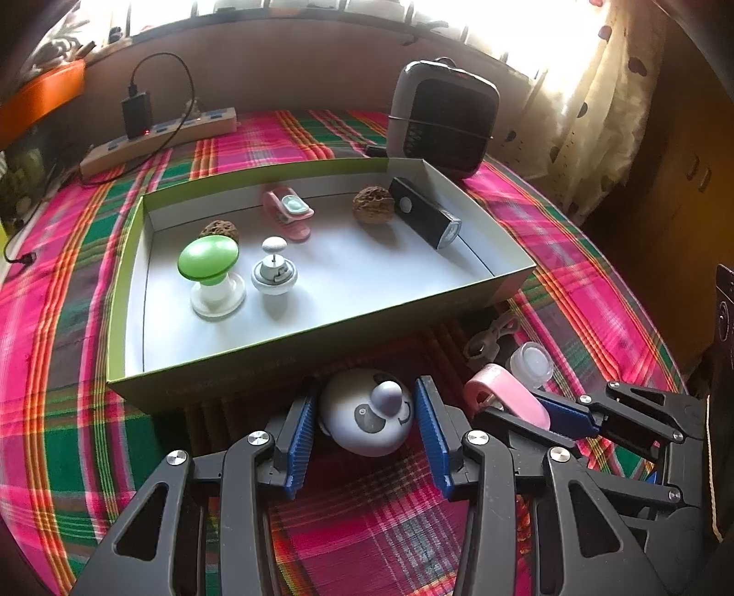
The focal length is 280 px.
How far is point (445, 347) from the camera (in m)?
0.16
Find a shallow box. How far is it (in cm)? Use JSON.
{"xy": [370, 284], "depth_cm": 17.2}
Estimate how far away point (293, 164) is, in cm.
18.7
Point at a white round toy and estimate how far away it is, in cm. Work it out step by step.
Pixel: (365, 408)
Opposite edges: (321, 395), (410, 427)
Size in the image = √((410 - 321)² + (427 - 395)²) = 95 px
Physical size ≈ 3.8 cm
Depth = focal length × physical size / size in the image = 280 × 3.8 / 95 = 11.2 cm
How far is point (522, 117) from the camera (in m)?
0.56
